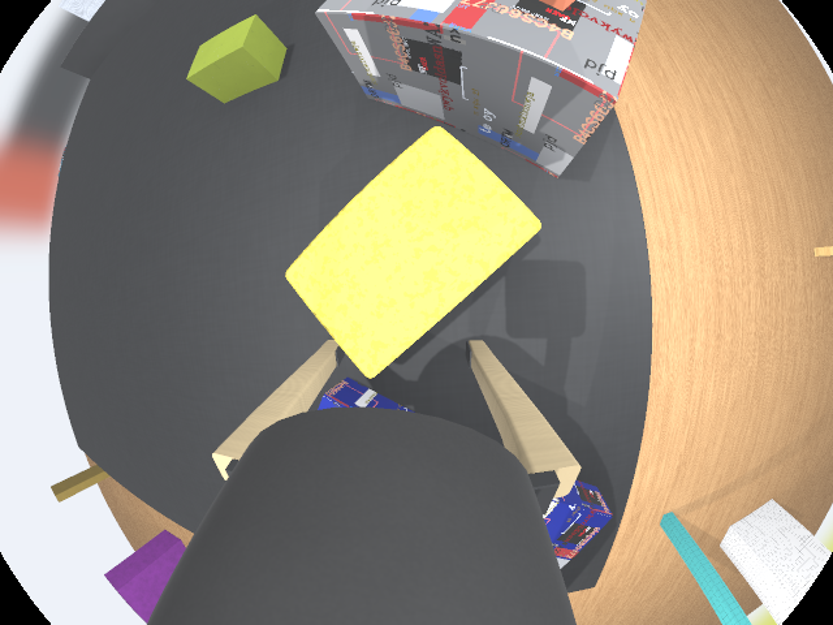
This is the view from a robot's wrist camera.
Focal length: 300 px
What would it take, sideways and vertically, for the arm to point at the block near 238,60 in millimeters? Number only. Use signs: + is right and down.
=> (-132, -213)
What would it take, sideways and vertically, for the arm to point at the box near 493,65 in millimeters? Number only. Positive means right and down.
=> (39, -139)
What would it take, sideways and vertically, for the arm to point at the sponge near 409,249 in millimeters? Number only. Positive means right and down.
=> (4, -57)
